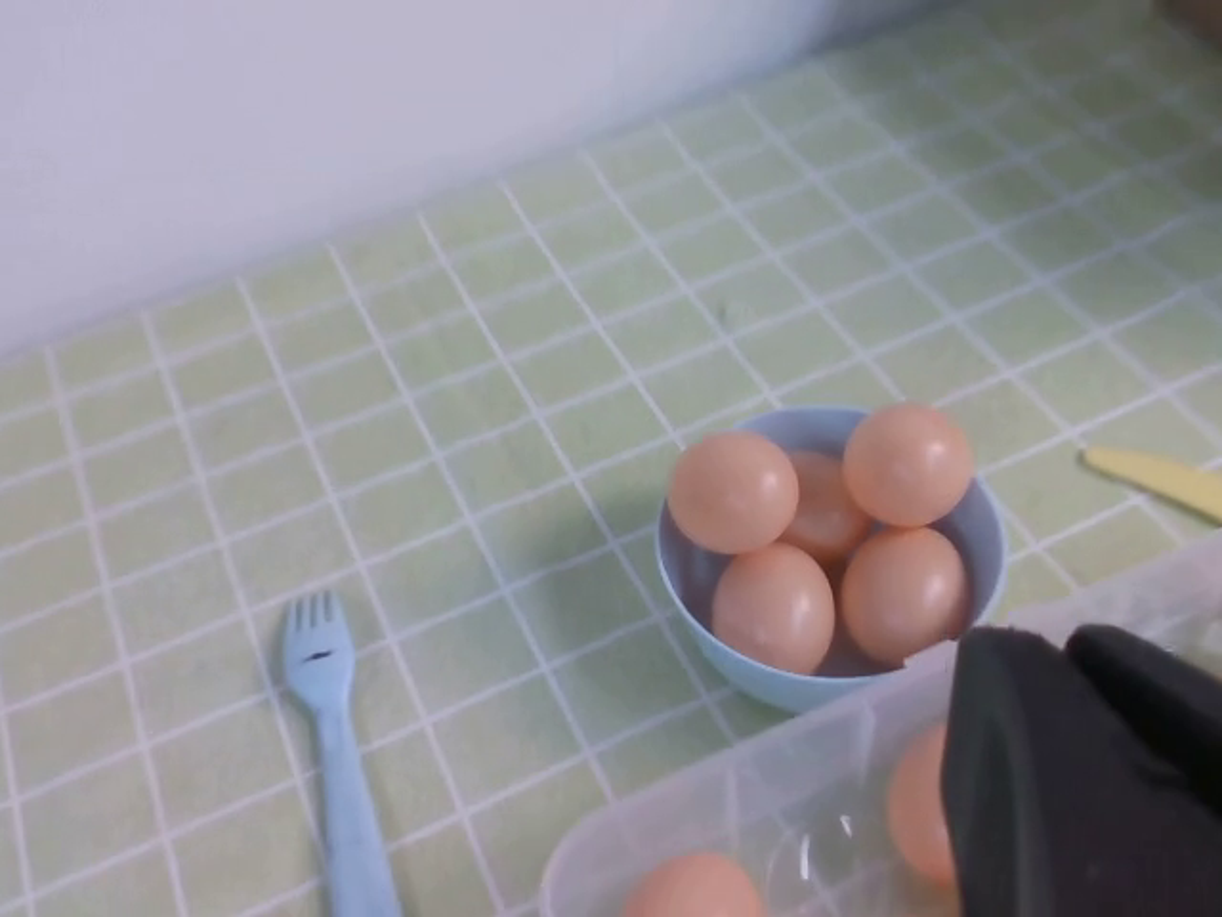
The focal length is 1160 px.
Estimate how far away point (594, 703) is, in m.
0.45
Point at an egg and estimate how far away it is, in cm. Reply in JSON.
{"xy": [909, 467], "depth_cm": 40.9}
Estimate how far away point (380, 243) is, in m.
0.65
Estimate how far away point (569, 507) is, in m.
0.51
